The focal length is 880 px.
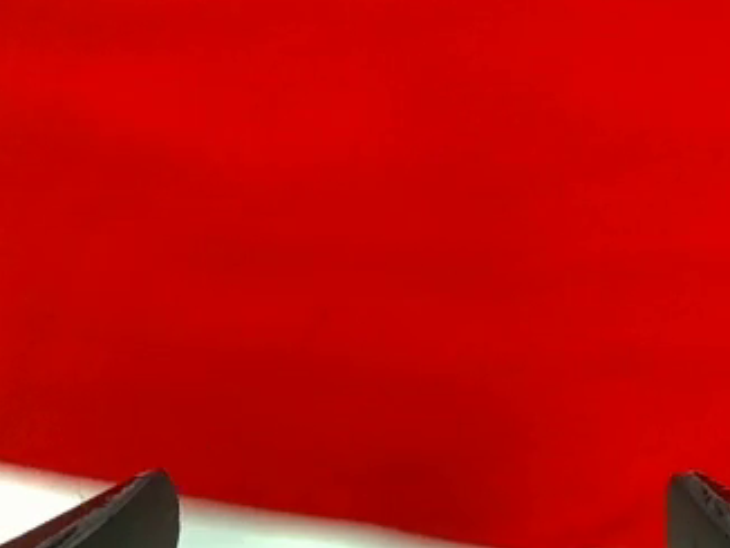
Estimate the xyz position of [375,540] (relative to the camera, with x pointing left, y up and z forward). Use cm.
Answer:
(-0.3, -7.1, 22.8)

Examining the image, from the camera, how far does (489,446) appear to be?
0.759 feet

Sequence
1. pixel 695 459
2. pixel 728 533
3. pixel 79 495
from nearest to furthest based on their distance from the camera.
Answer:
pixel 728 533 < pixel 79 495 < pixel 695 459

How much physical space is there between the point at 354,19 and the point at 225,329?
82mm

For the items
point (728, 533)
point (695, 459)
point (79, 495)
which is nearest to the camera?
point (728, 533)

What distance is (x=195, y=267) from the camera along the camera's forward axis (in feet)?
0.717

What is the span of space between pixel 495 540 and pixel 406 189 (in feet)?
0.318

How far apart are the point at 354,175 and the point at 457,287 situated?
39 millimetres

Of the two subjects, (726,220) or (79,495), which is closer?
(79,495)

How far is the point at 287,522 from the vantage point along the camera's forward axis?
22.4 cm

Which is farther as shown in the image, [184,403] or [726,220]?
[726,220]

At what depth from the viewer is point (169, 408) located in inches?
8.56

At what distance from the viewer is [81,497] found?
0.707ft

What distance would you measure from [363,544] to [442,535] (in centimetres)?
2.1

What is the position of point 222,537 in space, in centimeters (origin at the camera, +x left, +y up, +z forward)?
(3.6, -6.7, 22.2)

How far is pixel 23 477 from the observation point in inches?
8.43

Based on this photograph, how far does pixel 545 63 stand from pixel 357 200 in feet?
0.199

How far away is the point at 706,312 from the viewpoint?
242mm

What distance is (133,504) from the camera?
0.130m

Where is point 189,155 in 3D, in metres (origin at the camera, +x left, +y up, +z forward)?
(0.041, 0.027, 0.218)

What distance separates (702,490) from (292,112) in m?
0.137

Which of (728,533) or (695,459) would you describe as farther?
(695,459)

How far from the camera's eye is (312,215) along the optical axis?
0.731 feet
